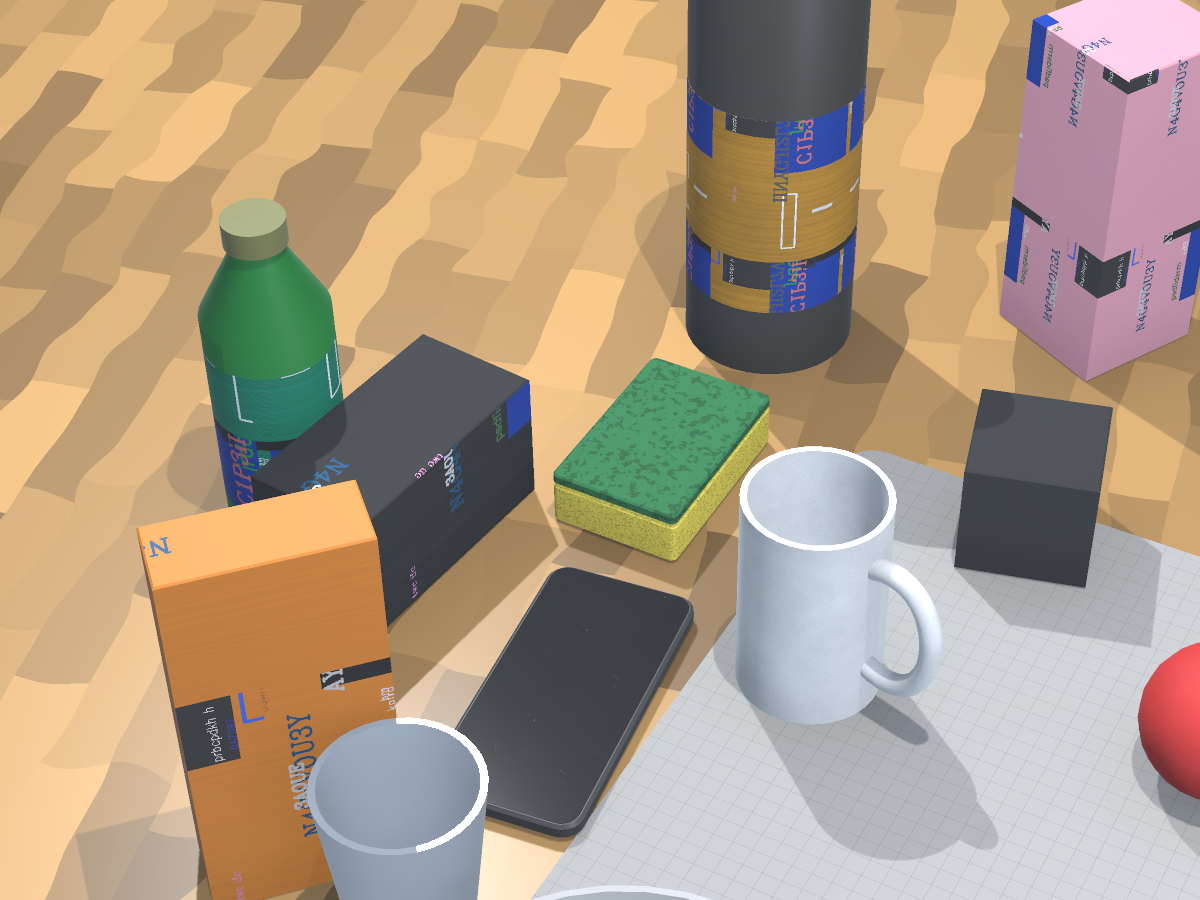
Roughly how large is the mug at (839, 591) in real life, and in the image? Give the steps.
Real span ≈ 12.1 cm
Edge pixels: (839, 449), (839, 720)
Span in the image = 720 - 449 = 271 px
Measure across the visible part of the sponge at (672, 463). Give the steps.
Real span ≈ 7.3 cm
Edge pixels: (605, 412), (720, 501)
Span in the image = √((720 - 605)² + (501 - 412)²) = 145 px
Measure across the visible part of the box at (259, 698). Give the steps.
Real span ≈ 8.5 cm
Edge pixels: (173, 716), (391, 673)
Span in the image = √((391 - 173)² + (716 - 673)²) = 222 px
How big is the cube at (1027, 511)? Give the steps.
Real span ≈ 8.5 cm
Edge pixels: (1017, 576), (1045, 398)
Span in the image = √((1045 - 1017)² + (576 - 398)²) = 180 px
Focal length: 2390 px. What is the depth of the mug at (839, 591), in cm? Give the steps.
Distance from the camera = focal length × real span / span in the image = 2390 × 12.1 / 271 = 106.7 cm
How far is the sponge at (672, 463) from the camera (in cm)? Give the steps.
Distance from the camera = focal length × real span / span in the image = 2390 × 7.3 / 145 = 120.3 cm
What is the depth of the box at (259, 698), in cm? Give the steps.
Distance from the camera = focal length × real span / span in the image = 2390 × 8.5 / 222 = 91.5 cm
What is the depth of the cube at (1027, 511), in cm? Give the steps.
Distance from the camera = focal length × real span / span in the image = 2390 × 8.5 / 180 = 112.9 cm
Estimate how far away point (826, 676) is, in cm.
103.6
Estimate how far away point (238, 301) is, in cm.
107.3
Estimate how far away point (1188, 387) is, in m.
1.23
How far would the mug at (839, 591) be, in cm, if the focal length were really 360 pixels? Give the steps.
Distance from the camera = focal length × real span / span in the image = 360 × 12.1 / 271 = 16.1 cm
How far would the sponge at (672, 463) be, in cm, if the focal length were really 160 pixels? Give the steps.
Distance from the camera = focal length × real span / span in the image = 160 × 7.3 / 145 = 8.1 cm
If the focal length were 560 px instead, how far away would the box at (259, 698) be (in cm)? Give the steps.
Distance from the camera = focal length × real span / span in the image = 560 × 8.5 / 222 = 21.4 cm
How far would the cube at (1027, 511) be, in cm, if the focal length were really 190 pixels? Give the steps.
Distance from the camera = focal length × real span / span in the image = 190 × 8.5 / 180 = 9.0 cm
